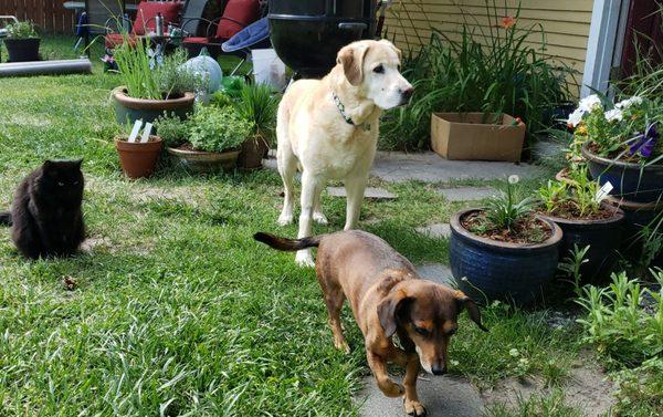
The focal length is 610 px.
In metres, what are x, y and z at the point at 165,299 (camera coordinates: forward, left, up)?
(2.90, 0.79, -0.43)

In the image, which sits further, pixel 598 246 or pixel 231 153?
pixel 231 153

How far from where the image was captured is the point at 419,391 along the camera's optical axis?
99.6 inches

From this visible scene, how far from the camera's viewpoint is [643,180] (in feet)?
11.1

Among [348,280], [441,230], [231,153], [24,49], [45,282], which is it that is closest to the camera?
[348,280]

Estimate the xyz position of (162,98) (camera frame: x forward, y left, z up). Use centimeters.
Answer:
(570, 157, 102)

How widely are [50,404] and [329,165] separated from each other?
6.94 ft

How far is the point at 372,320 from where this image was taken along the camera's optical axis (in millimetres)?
2295

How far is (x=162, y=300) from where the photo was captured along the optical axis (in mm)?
2902

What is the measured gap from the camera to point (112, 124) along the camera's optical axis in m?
6.30

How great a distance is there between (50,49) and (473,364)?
44.2ft

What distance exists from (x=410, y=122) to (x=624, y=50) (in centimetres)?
229

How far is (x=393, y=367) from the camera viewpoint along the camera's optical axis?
2668 mm

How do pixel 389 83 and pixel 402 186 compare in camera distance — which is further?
pixel 402 186

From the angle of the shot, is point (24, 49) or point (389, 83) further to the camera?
point (24, 49)

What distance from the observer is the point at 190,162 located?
16.8ft

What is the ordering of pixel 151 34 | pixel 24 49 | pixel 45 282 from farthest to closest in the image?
pixel 24 49, pixel 151 34, pixel 45 282

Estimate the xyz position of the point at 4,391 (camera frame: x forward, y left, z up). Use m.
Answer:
(2.20, 1.18, -0.66)

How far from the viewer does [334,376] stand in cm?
250

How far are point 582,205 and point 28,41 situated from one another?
10805 mm

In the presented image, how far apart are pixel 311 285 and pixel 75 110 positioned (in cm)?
518

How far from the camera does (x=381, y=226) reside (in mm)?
4281

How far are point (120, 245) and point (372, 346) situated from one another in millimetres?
2100
